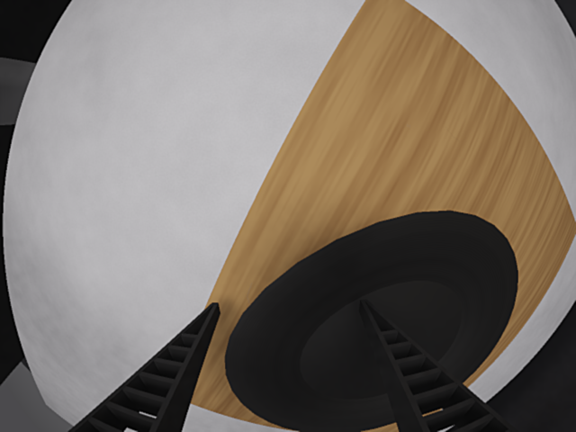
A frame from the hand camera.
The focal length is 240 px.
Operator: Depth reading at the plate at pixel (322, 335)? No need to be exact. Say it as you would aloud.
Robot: Fourteen centimetres.
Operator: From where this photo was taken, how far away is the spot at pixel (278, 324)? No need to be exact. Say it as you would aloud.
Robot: Twelve centimetres.
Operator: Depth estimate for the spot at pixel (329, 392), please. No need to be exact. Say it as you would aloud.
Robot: Sixteen centimetres.
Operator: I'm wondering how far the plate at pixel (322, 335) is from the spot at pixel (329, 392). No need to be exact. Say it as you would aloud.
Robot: Seven centimetres.
